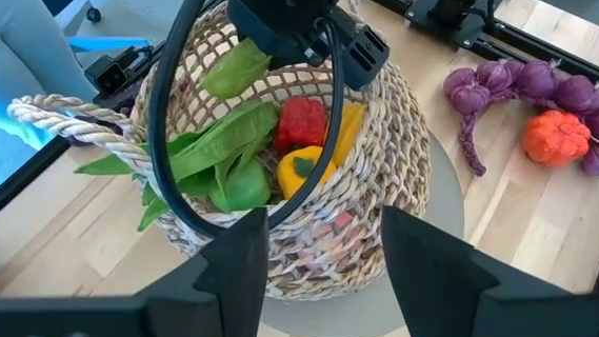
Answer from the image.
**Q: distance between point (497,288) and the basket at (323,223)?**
8.0 in

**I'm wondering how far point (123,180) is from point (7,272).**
7.4 in

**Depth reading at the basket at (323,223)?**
10.4 in

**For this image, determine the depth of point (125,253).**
18.0 in

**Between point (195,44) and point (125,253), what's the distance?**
11.5 in

